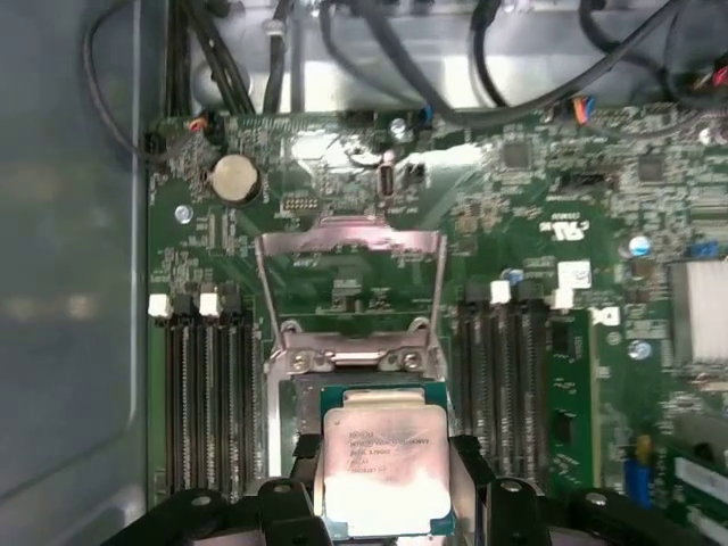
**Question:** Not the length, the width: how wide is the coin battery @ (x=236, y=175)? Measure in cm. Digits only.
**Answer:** 2.0

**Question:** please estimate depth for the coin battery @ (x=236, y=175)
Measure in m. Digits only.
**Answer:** 0.192

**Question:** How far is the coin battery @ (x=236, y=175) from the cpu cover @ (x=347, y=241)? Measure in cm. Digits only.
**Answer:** 5.5

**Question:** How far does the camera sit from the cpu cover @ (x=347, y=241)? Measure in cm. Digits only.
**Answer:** 19.5

